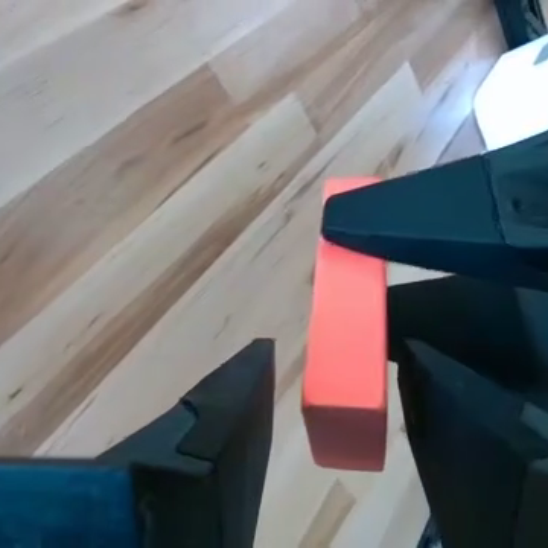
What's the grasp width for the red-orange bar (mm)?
14 millimetres
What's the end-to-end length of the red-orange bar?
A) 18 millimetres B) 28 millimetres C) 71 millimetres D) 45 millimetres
D
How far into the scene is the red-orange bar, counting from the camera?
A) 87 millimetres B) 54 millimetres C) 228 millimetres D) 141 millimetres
A
